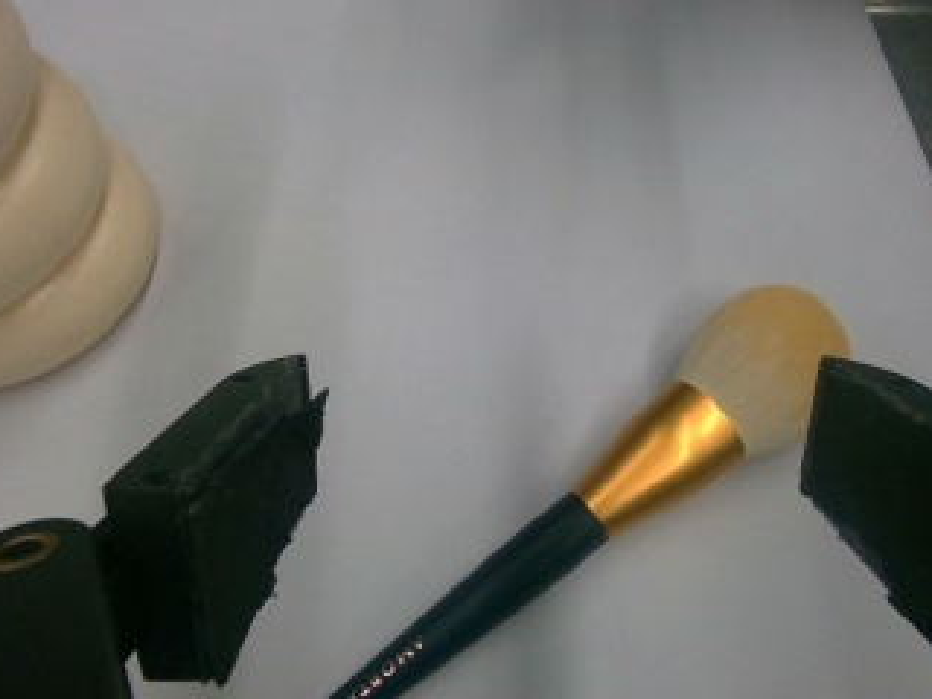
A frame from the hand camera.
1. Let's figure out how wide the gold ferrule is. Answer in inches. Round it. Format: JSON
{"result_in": 1}
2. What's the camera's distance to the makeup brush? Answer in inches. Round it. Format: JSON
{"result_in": 7}
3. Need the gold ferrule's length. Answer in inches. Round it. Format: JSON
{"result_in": 2}
